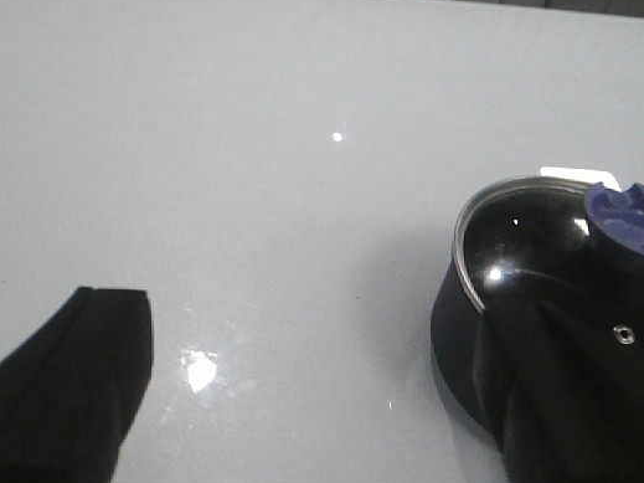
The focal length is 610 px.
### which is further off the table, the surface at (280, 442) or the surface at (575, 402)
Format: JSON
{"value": "surface at (575, 402)"}

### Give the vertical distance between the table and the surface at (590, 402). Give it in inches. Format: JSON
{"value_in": 10.8}

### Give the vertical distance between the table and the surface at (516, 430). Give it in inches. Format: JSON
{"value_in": 10.5}

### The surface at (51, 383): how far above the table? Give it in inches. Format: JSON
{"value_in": 10.7}

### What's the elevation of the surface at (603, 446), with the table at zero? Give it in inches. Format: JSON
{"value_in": 10.9}

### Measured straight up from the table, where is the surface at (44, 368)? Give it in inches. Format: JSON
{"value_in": 10.6}

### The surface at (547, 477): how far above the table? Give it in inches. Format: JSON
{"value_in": 10.7}

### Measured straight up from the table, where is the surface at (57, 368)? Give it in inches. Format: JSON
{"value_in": 10.6}

